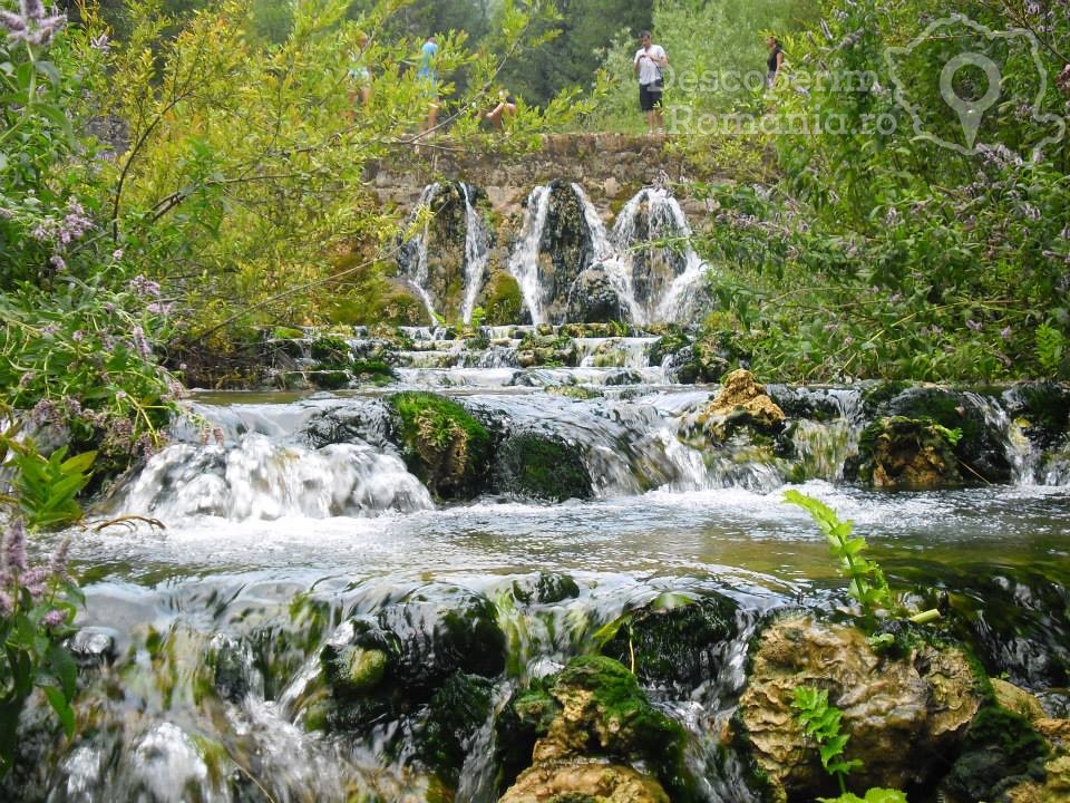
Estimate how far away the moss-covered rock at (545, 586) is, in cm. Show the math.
Edge pixels: (512, 593), (579, 587)
True span ≈ 27.0 cm
Apparent span = sqrt((579 - 512)^2 + (593 - 587)^2) = 67 px
Focal length ≈ 920 px
Distance = focal length * true span / apparent span = 920 * 27.0 / 67 = 370.7 cm
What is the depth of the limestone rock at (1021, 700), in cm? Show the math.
Edge pixels: (991, 686), (1046, 714)
True span ≈ 21.2 cm
Apparent span = sqrt((1046 - 991)^2 + (714 - 686)^2) = 62 px
Distance = focal length * true span / apparent span = 920 * 21.2 / 62 = 314.6 cm
